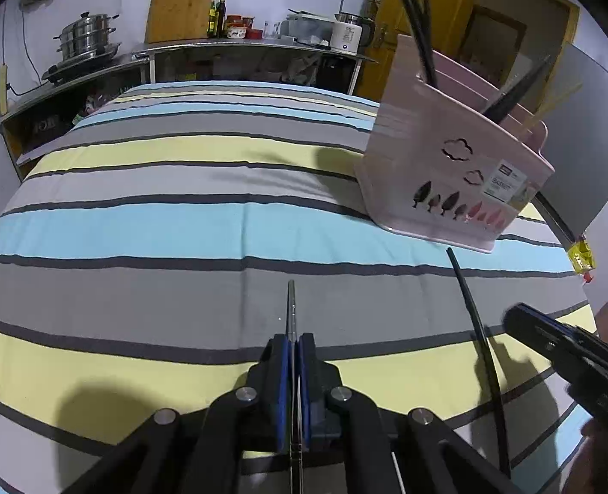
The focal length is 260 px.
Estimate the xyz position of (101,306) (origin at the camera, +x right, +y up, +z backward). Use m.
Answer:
(-0.107, -0.029, -0.107)

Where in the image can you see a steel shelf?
(209, 50)

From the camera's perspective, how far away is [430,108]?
12.7 centimetres

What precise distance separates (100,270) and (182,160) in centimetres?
11.6

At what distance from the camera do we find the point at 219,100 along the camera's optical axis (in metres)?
0.302

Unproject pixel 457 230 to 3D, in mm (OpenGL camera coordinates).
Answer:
(130, 17, -196)

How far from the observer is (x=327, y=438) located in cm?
6.2

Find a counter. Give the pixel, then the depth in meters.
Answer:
(132, 236), 0.139 meters

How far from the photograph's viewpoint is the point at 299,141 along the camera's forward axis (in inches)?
9.82

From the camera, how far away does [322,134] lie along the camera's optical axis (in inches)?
10.68

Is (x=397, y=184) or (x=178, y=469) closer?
(x=178, y=469)

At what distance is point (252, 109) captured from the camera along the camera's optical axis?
28.8 centimetres

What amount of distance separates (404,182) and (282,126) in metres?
0.159

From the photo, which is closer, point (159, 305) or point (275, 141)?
point (159, 305)

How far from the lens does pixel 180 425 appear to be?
2.31 inches

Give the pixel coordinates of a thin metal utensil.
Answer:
[291, 309]

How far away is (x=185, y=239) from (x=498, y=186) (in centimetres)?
22.4

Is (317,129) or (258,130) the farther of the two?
(317,129)

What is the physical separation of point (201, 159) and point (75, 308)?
151mm

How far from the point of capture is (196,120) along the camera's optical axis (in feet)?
0.805
